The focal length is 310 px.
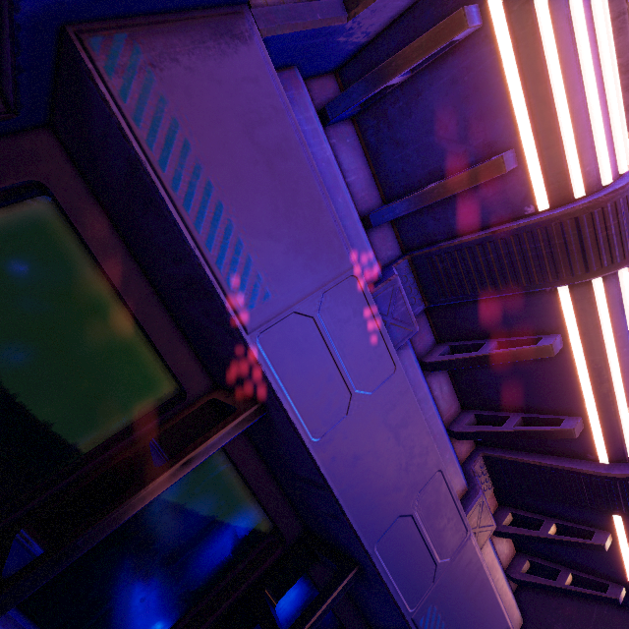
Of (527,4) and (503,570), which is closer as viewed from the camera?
(527,4)

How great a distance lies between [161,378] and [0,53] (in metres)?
1.42

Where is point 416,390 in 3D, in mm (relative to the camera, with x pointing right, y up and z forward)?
(694, -519, 2145)

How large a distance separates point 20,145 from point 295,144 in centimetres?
114

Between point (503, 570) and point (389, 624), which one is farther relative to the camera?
point (503, 570)

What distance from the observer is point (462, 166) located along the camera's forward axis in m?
1.81

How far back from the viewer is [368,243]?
1910 mm

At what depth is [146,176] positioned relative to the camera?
3.52ft

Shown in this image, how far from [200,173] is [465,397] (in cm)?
251

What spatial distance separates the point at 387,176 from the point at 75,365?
2.10m

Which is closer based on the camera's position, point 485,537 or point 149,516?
point 149,516

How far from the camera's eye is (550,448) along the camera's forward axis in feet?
7.83

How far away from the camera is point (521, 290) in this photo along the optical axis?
73.6 inches

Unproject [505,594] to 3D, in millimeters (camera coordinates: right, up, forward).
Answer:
(1688, -2469, 2777)

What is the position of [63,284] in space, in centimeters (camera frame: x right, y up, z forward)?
(-122, 15, 153)

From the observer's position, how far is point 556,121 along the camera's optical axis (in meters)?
1.53

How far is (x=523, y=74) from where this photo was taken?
4.91ft

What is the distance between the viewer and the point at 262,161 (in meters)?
1.27

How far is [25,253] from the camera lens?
1.46 metres

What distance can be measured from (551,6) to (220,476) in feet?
9.55

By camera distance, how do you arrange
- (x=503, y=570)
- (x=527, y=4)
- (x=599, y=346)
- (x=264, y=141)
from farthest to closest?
1. (x=503, y=570)
2. (x=599, y=346)
3. (x=527, y=4)
4. (x=264, y=141)

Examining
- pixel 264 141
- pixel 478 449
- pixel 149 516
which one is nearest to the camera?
pixel 264 141

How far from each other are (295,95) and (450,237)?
48.7 inches
